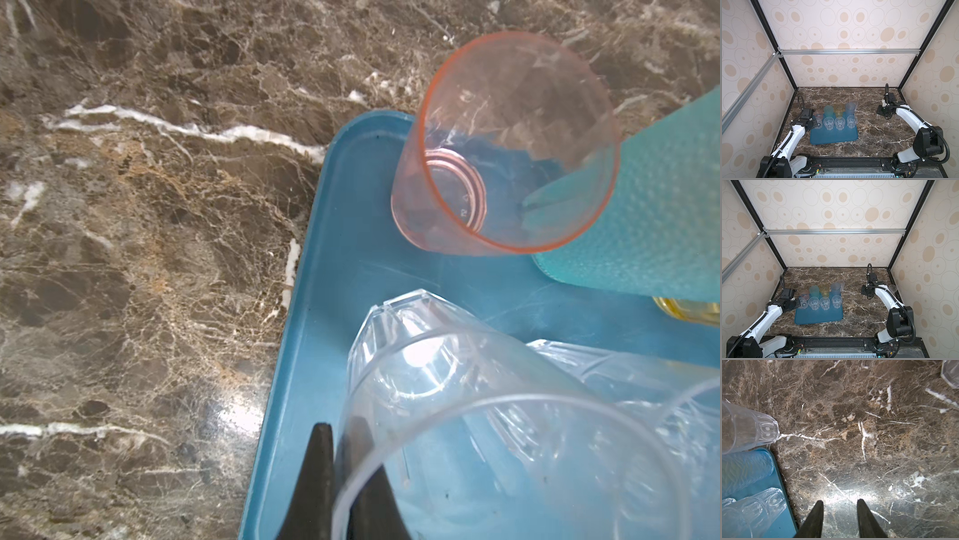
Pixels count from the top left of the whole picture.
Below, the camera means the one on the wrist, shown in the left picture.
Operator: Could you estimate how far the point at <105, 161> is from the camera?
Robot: Approximately 16.3cm
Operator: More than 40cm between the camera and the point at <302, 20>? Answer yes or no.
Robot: No
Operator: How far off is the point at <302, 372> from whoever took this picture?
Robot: Approximately 17.5cm
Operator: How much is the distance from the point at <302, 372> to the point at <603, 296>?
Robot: Approximately 19.3cm
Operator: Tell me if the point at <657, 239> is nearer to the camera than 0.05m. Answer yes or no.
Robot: No
